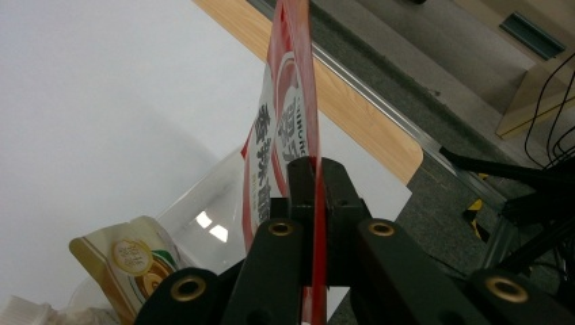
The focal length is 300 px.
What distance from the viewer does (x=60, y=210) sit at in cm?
28.9

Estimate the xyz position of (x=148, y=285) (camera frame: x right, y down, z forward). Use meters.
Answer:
(-0.073, 0.065, 0.155)

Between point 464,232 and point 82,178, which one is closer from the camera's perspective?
point 82,178

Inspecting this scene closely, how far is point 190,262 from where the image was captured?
29.6 centimetres

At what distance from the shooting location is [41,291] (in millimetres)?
261

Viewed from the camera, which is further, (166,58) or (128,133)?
(166,58)

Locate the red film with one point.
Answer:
(285, 127)

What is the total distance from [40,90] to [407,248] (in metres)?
0.420

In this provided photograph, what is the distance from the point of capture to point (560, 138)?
1238mm

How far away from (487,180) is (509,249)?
28.1cm

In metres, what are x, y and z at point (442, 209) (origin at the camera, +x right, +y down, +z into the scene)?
(0.616, 0.187, 1.161)

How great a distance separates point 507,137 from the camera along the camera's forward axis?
1.296 m

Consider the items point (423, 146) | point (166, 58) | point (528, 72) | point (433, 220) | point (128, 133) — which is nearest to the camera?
point (128, 133)

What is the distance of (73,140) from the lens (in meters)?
0.319

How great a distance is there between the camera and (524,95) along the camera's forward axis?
4.489 feet

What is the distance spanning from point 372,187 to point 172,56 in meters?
0.314

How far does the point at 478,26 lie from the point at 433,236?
1268mm

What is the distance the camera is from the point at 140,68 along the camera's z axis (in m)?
0.372
